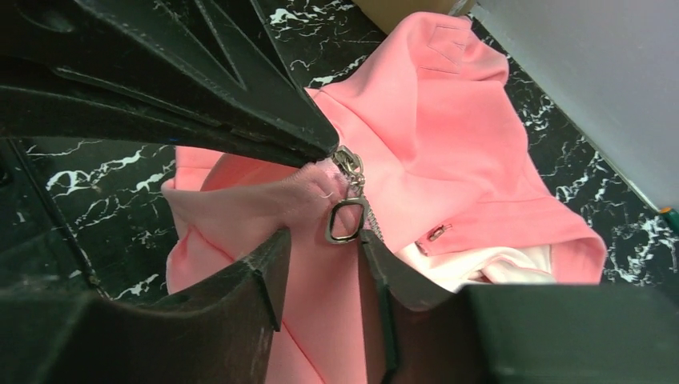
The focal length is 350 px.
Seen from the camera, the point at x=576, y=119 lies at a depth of 0.602 m.
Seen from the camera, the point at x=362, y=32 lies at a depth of 0.542 m.
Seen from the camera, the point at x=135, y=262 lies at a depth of 0.337 m.
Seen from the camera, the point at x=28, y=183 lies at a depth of 0.340 m.
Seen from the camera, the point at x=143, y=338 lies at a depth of 0.044 m.
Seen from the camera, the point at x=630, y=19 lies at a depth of 0.497 m.
